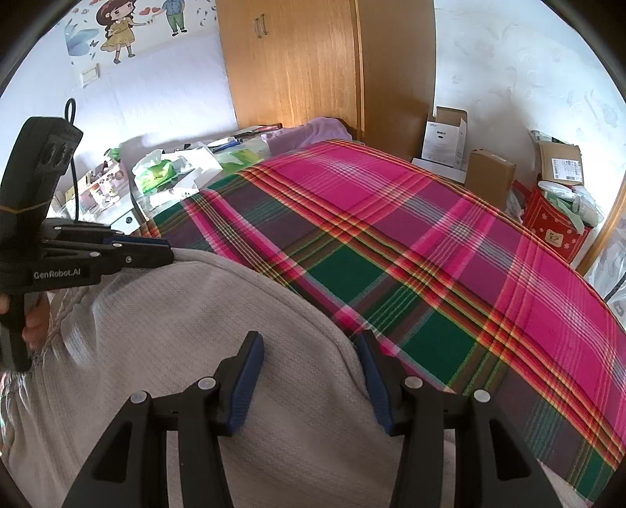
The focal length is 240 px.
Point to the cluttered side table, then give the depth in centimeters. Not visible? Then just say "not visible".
168,172, 62.6 cm
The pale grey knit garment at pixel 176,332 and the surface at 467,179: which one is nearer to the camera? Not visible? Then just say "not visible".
It's the pale grey knit garment at pixel 176,332.
